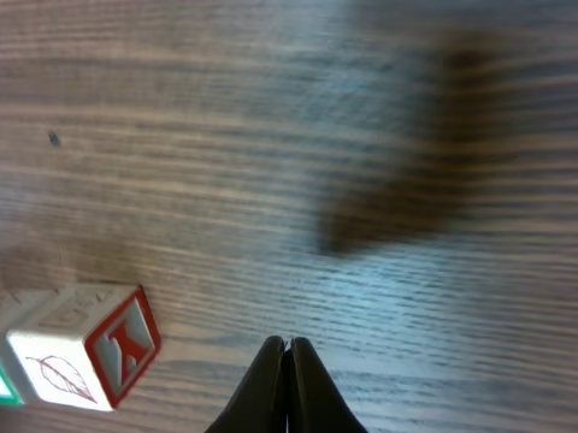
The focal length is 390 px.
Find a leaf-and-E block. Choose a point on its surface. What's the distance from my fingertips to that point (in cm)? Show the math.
Where the fingertips would meet: at (284, 358), depth ≈ 9.5 cm
Leaf-and-E block: at (87, 342), depth ≈ 11.5 cm
Forward = object depth − fingertip depth = 11.5 − 9.5 = 2.0 cm
Right of the fingertips ≈ -5.9 cm
Down from the fingertips ≈ 0.3 cm
Distance = √(forward² + right² + down²) = √(2.0² + (-5.9)² + 0.3²) = 6.2 cm
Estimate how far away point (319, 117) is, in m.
0.10
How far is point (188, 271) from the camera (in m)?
0.13
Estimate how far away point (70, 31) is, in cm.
10.7
